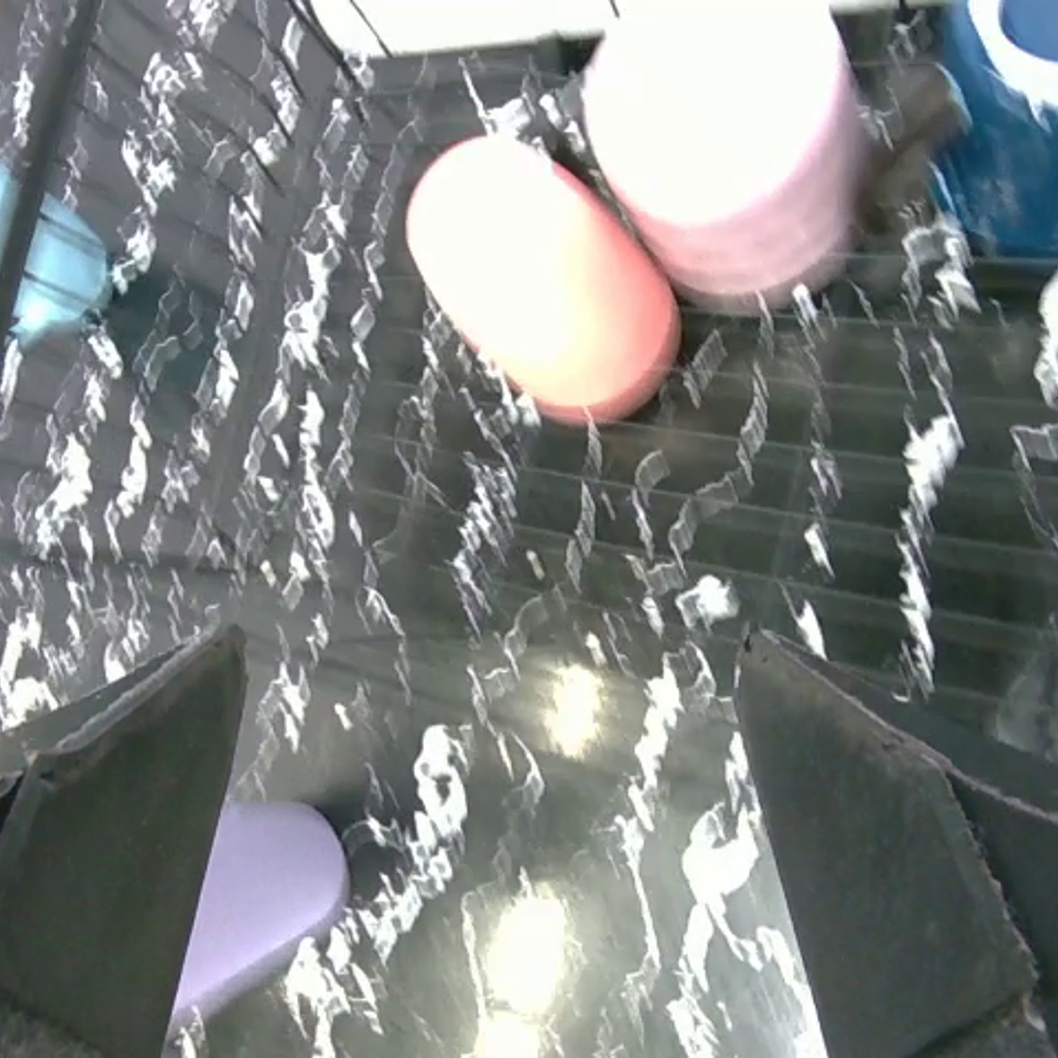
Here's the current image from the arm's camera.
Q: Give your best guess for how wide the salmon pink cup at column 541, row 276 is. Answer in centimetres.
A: Roughly 7.0 cm.
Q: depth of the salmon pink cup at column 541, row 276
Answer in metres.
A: I'd estimate 0.291 m.
